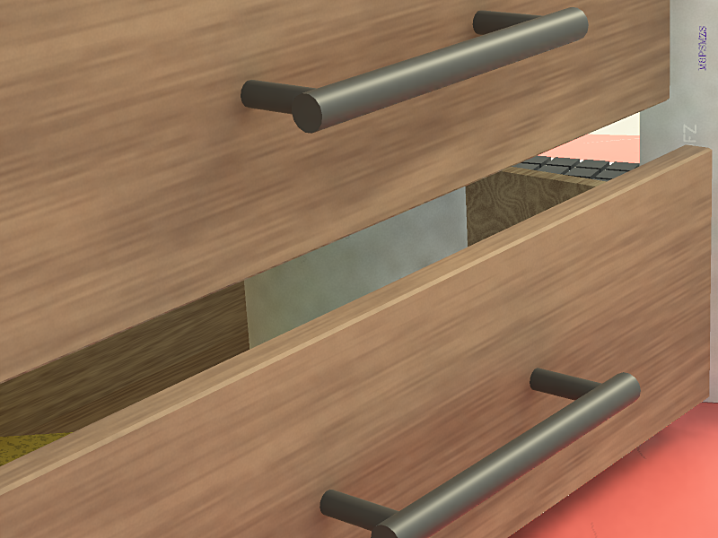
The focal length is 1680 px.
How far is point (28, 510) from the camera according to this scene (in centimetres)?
41.0

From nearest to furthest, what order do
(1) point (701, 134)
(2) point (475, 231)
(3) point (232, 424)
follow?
(3) point (232, 424)
(1) point (701, 134)
(2) point (475, 231)

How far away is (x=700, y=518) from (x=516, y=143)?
159 mm

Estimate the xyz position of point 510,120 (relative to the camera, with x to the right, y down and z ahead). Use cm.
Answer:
(5.2, -5.1, 57.5)

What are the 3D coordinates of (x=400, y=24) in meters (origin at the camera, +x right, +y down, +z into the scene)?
(0.013, -0.076, 0.520)

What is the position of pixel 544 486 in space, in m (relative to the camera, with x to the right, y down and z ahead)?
(0.066, 0.077, 0.597)

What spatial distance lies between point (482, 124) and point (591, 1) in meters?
0.074

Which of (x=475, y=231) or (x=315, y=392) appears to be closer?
(x=315, y=392)

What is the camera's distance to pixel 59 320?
0.432 meters

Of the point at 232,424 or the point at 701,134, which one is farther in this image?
the point at 701,134

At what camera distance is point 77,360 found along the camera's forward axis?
70.5 cm

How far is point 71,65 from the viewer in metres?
0.421

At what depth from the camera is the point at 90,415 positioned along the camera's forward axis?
0.701 meters

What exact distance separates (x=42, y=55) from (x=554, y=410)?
0.254 meters

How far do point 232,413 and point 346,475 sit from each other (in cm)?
5.9

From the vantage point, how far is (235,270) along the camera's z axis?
0.481 metres

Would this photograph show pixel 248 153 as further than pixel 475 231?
No

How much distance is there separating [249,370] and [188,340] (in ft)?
0.962

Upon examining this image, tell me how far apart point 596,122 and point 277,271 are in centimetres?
13.0

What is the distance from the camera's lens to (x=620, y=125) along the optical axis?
3562 mm

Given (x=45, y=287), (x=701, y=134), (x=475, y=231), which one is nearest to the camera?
(x=45, y=287)

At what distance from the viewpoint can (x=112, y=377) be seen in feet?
2.369

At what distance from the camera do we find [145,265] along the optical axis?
1.486 ft
